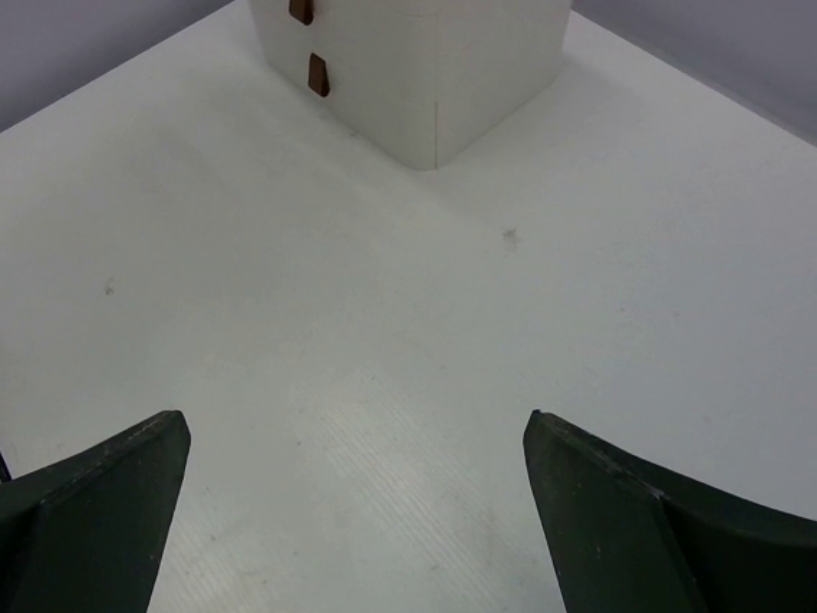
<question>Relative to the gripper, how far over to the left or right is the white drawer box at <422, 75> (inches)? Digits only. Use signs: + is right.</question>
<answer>+2.0</answer>
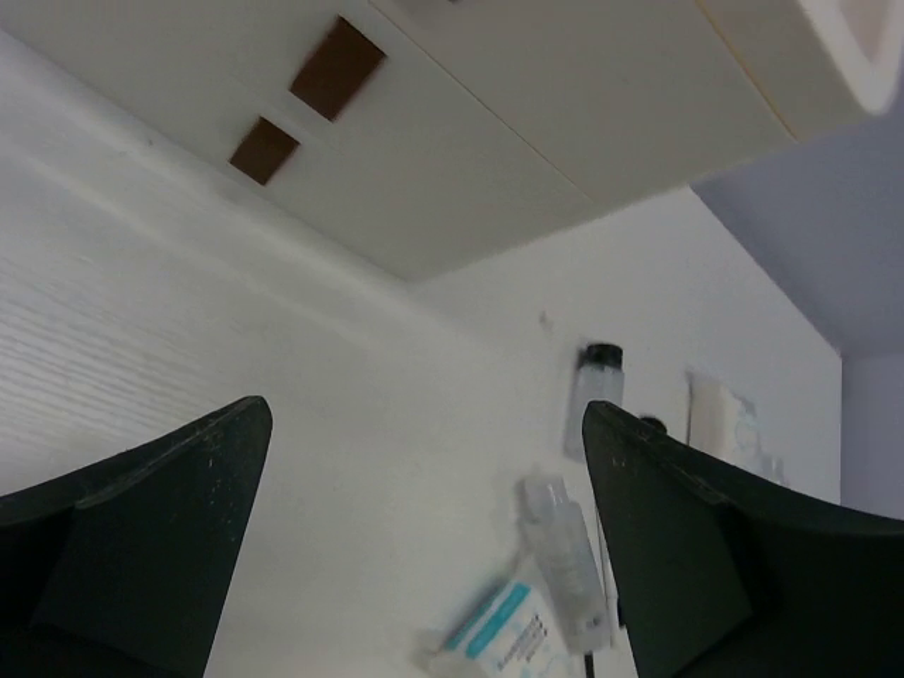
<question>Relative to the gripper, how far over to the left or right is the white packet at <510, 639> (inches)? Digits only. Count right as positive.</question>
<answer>+1.7</answer>
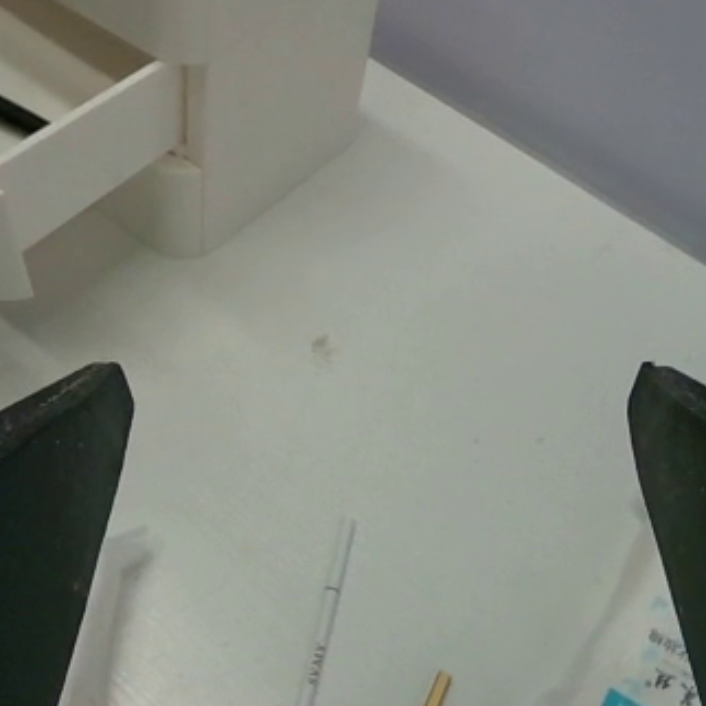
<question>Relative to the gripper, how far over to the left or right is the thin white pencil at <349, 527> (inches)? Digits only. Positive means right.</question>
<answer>-0.5</answer>
